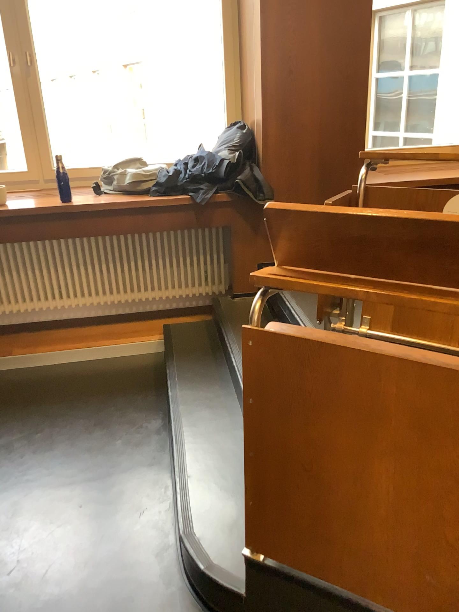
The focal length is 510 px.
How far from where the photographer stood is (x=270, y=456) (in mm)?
1204

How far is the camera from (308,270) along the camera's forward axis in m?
1.15

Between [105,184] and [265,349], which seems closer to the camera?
[265,349]

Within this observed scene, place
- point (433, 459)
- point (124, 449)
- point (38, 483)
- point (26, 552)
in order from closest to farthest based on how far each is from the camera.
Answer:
point (433, 459) < point (26, 552) < point (38, 483) < point (124, 449)

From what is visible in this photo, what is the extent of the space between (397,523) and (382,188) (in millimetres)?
1785

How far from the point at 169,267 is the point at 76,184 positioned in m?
0.81

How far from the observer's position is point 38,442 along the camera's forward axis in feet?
7.84

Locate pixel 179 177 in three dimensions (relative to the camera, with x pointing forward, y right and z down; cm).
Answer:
(292, -28, -70)

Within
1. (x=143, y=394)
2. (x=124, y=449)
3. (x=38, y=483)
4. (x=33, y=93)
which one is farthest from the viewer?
(x=33, y=93)

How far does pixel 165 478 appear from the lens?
7.00 feet

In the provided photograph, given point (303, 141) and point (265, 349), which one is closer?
point (265, 349)

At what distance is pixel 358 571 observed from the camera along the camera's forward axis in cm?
118

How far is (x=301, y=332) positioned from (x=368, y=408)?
0.21 meters

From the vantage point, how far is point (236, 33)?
3209mm

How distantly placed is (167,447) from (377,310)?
1.18 m

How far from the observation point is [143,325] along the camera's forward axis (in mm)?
3377

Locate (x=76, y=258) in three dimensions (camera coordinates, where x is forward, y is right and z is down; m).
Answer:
(3.27, -0.97, -0.26)

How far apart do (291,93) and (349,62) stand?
1.16ft

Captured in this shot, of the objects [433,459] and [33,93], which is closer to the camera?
[433,459]

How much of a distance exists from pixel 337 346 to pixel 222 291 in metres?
2.28

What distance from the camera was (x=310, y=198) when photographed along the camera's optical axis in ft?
9.54

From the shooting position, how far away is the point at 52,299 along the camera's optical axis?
3344 millimetres

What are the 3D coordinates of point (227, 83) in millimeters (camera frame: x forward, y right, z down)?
(3365, -9, -1421)
